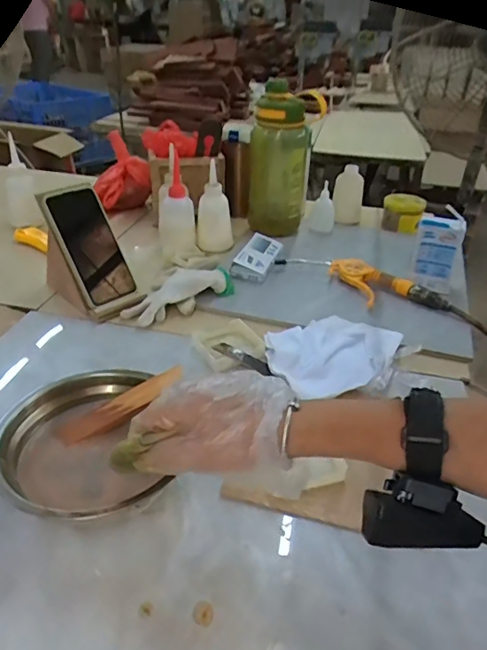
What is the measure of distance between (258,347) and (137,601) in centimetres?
35.2

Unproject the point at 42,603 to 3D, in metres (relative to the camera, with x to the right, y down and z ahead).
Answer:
(-0.153, 0.212, 0.379)

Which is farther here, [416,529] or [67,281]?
[67,281]

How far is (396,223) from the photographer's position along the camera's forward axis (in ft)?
3.508

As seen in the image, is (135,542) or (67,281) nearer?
(135,542)

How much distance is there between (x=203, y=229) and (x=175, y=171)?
0.392ft

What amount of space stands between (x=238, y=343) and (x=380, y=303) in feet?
0.789

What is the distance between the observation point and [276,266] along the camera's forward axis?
83.6 cm

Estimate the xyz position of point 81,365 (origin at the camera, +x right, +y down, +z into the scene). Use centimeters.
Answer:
(-20.0, 5.0, 61.4)

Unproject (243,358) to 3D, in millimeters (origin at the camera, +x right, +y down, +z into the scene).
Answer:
(-1, 42, 626)

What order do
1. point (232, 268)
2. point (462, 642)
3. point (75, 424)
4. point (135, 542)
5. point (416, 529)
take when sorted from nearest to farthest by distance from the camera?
point (416, 529) < point (462, 642) < point (135, 542) < point (75, 424) < point (232, 268)

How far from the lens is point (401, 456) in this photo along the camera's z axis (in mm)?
323

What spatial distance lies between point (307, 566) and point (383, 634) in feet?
0.238

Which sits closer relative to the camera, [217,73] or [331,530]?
[331,530]

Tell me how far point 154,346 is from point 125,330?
68 mm

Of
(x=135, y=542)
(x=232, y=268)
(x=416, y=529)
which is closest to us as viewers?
(x=416, y=529)

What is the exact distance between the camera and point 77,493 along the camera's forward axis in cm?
42.9

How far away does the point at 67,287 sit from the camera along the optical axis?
2.444 feet

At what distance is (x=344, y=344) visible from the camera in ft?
2.147

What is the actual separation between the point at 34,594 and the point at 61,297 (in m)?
0.474

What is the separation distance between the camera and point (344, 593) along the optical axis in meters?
0.391

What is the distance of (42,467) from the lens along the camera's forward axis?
0.445 meters

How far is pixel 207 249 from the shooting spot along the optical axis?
3.073ft
